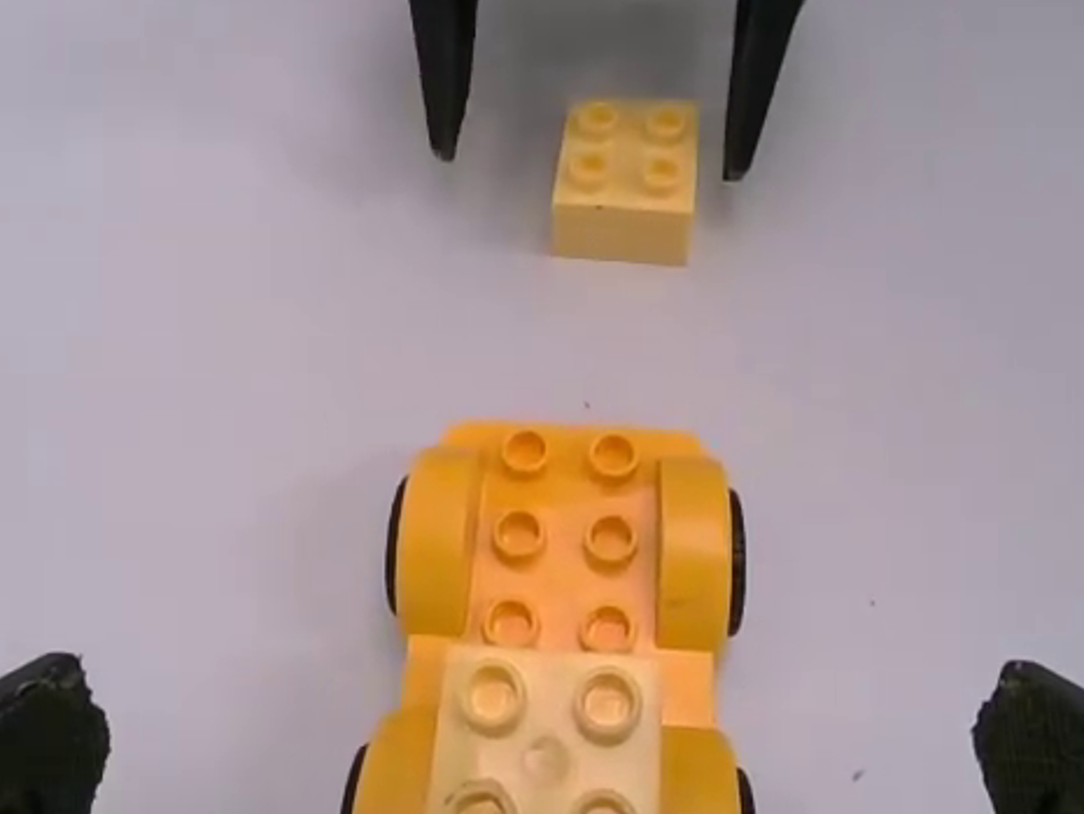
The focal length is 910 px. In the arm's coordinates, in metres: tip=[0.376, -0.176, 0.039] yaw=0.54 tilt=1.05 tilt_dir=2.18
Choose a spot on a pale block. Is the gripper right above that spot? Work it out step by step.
Pale block: pixel (542, 805)
Where the gripper would land: (566, 775)
Error right in the image ≈ -0.003 m
Error up in the image ≈ -0.004 m
Image right, in the arm's axes = (cos(yaw), sin(yaw)) = (cos(0.54), sin(0.54)) = (0.858, 0.514)
Image up, in the arm's axes = (-sin(yaw), cos(yaw)) = (-0.514, 0.858)
Move = error right · image right + error up · image up = -0.003 · (0.858, 0.514) + (-0.004) · (-0.514, 0.858) = (-0.001, -0.005) m
New position = tip + move = (0.376, -0.176) + (-0.001, -0.005) = (0.375, -0.181) m
Length of the move = √((-0.001)² + (-0.005)²) = 0.005 m
Lined up (within 0.02 m)? 0.005 < 0.02, so yes
